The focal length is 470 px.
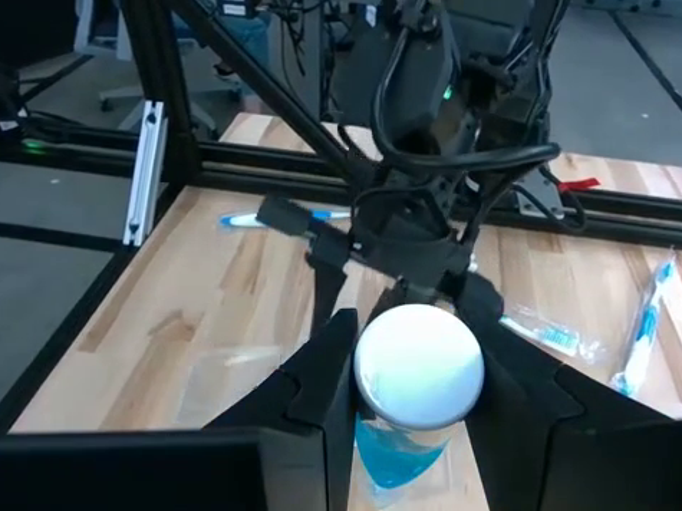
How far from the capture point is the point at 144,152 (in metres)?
0.50

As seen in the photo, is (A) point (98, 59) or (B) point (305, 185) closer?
(B) point (305, 185)

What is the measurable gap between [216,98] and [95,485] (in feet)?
8.25

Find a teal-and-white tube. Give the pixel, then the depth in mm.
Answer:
(414,375), 78 mm

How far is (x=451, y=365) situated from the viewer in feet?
0.26

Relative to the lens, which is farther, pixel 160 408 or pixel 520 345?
pixel 160 408

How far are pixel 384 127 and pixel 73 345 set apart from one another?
1.084ft

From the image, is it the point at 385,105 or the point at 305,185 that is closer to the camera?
the point at 385,105

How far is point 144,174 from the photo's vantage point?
500 mm

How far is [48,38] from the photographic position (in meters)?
2.62

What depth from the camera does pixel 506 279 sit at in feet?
1.54

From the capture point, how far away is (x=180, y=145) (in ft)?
1.76

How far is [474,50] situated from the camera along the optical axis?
273 millimetres

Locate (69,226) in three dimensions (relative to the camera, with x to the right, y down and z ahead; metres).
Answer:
(-0.981, -0.107, 1.751)

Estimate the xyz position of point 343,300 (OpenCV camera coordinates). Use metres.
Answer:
(0.003, 0.043, 0.448)

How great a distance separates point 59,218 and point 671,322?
1917 millimetres

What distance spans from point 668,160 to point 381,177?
2455 mm

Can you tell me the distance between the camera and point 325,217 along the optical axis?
0.53 meters
